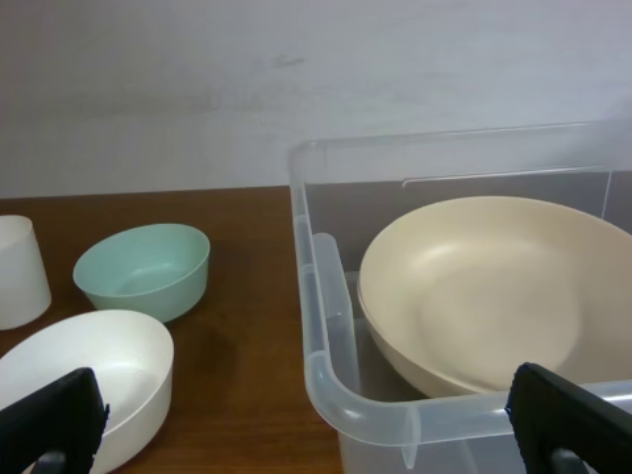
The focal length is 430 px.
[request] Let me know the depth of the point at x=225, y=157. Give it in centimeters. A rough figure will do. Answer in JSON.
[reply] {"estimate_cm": 61}
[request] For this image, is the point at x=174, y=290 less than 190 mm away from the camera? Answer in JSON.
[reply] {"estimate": false}
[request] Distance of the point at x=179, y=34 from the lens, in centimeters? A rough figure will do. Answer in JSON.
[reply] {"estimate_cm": 54}
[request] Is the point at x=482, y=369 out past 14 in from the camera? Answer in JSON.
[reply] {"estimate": false}
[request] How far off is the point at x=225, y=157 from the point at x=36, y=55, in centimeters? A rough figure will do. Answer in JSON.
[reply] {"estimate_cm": 27}
